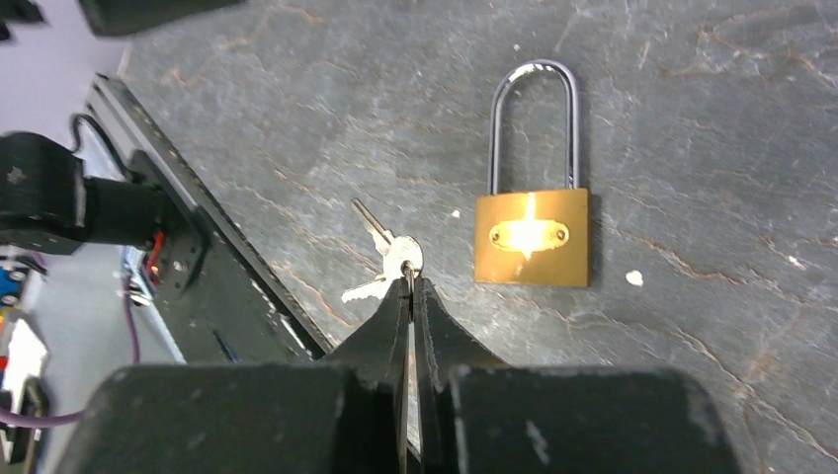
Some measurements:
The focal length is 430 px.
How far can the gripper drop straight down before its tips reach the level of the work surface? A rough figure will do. 9 centimetres
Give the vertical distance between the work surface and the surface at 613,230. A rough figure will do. 0 centimetres
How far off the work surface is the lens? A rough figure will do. 21 centimetres
